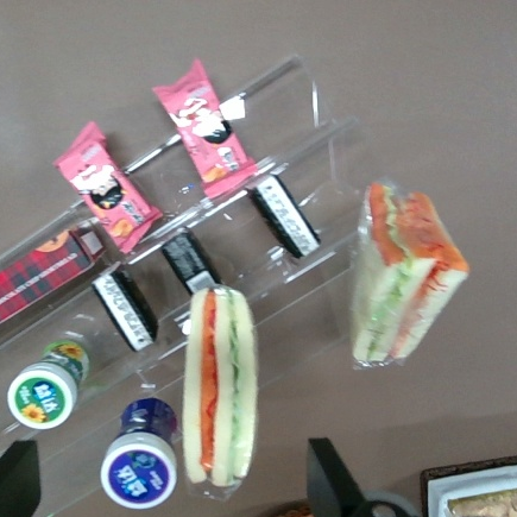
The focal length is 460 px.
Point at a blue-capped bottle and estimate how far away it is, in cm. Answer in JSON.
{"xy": [139, 466], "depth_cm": 33.6}
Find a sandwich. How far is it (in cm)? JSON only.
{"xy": [219, 383], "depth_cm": 34.1}
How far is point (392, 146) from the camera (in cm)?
51.5
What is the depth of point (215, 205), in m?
0.511
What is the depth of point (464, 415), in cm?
58.2
